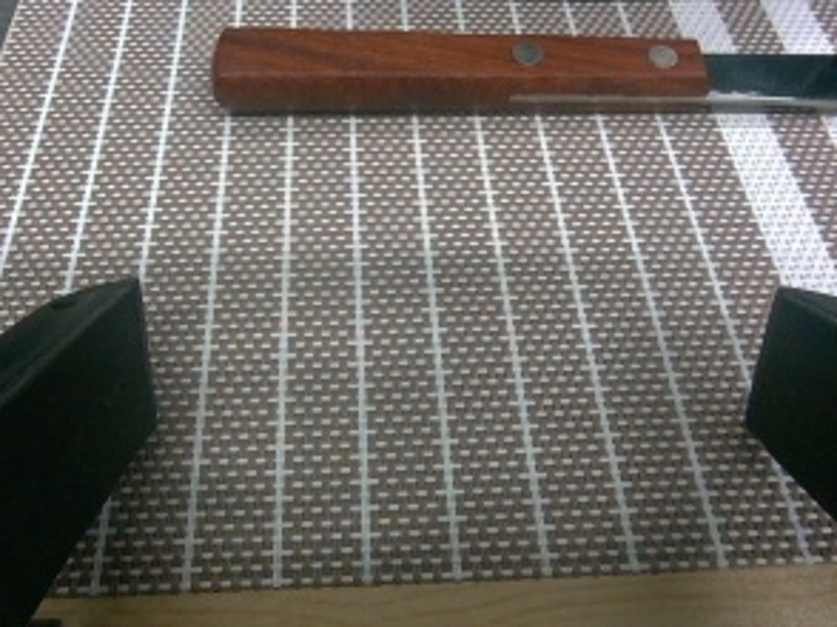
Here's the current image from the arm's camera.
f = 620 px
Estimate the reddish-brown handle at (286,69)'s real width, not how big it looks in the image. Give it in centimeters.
About 1.4 cm
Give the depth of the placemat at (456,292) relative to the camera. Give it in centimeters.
About 10.8 cm
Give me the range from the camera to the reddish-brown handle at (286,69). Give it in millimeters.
About 119 mm
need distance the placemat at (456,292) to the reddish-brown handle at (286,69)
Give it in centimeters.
About 5.4 cm
